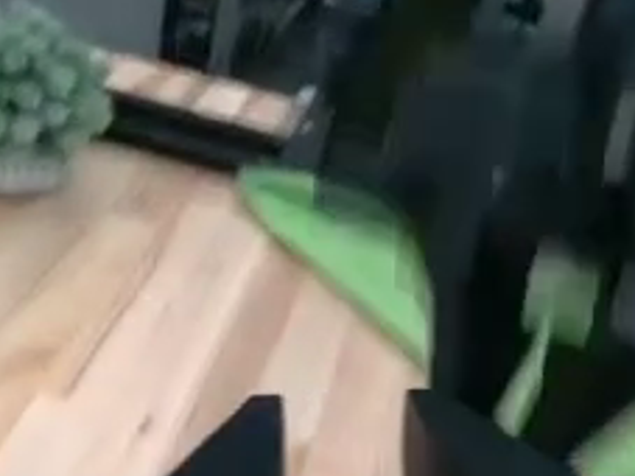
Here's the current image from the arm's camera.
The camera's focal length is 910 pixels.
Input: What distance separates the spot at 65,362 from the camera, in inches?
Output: 23.4 in
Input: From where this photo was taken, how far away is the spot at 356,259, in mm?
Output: 753 mm
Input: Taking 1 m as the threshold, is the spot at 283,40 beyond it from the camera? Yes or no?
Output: yes
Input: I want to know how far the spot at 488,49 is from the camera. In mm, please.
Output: 241 mm
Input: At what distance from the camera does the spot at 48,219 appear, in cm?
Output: 72.4 cm
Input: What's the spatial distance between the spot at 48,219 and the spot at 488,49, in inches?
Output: 21.7 in
